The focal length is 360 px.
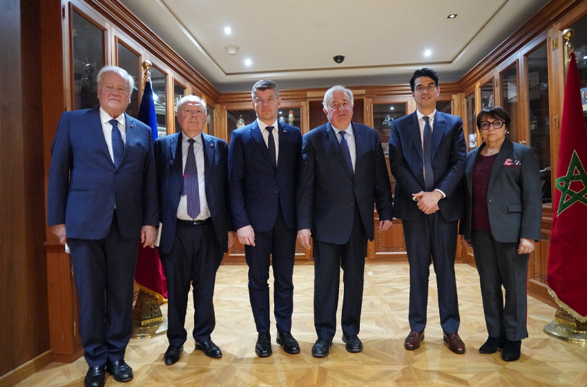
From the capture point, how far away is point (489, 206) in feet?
6.58

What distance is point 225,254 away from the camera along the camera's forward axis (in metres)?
5.27

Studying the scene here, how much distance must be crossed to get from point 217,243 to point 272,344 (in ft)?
2.41

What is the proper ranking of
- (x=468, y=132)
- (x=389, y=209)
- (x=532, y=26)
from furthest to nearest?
(x=468, y=132), (x=532, y=26), (x=389, y=209)

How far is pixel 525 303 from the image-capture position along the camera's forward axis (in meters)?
2.02

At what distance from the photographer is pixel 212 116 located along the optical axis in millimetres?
5312

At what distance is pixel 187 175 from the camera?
81.0 inches

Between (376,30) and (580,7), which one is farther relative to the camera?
(376,30)

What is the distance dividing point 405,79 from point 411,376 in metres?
4.39

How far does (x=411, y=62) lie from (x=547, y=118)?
2.03 m

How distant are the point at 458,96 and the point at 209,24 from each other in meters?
3.48

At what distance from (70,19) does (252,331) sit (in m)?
2.33

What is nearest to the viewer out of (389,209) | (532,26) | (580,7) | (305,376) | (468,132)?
(305,376)

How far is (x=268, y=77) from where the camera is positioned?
16.8 feet

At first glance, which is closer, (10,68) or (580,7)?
(10,68)

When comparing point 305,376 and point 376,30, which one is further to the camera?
point 376,30

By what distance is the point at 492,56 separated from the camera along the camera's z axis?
3957 millimetres

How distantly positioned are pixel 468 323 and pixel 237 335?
5.45ft

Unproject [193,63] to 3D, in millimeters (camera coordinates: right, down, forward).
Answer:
(-1258, -1642, 4582)

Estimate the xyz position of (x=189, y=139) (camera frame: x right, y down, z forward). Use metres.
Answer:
(-0.60, -0.31, 2.10)

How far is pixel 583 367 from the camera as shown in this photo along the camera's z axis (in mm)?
1933

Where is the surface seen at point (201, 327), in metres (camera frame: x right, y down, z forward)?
(-0.54, 0.80, 2.16)

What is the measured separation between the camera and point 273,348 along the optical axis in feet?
7.22
